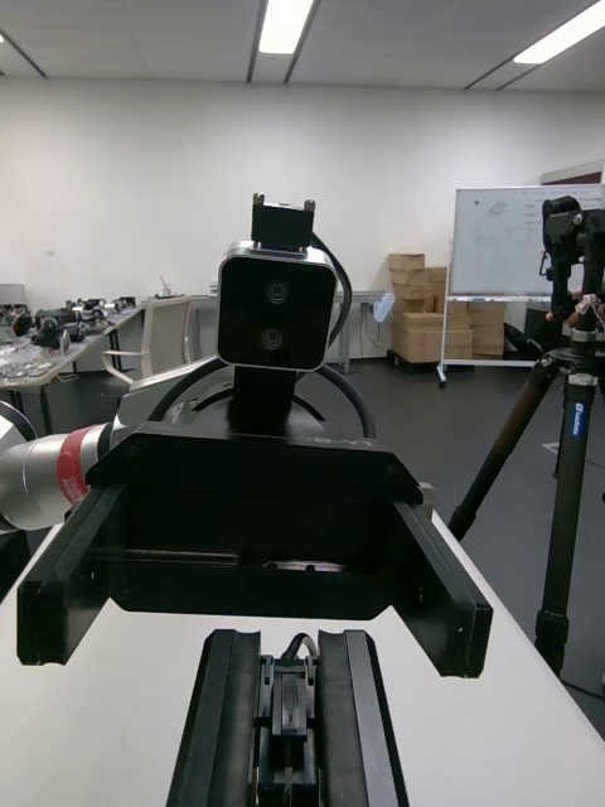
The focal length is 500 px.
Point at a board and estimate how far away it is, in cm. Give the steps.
Position in the image: (492, 240)
Endpoints: (525, 187), (527, 293)
Apparent span = √((527 - 525)² + (293 - 187)²) = 106 px
Physical span ≈ 93.1 cm
Distance from the camera = focal length × physical span / apparent span = 500 × 93.1 / 106 = 439.2 cm
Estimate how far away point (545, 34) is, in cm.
400.3
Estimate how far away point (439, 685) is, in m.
0.58
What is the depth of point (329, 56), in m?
4.36
